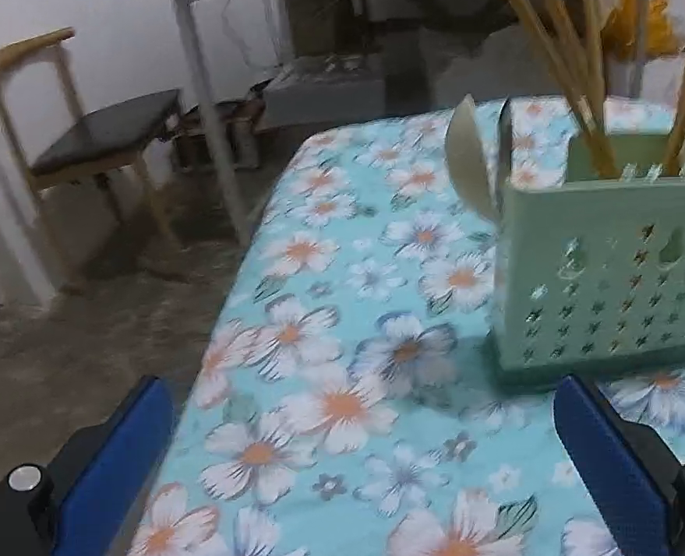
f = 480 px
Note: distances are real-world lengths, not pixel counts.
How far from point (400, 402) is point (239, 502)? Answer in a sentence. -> The direct distance between point (239, 502) and point (400, 402) works out to 0.111 metres.
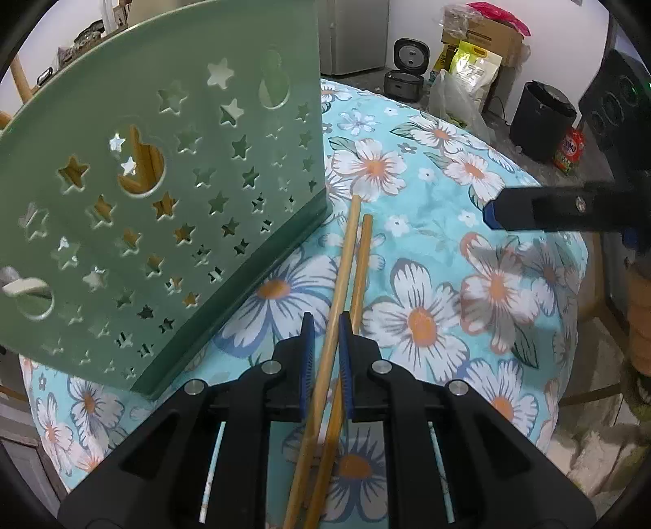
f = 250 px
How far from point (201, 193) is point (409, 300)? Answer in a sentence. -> The direct distance between point (409, 300) and point (201, 193) works out to 0.115 metres.
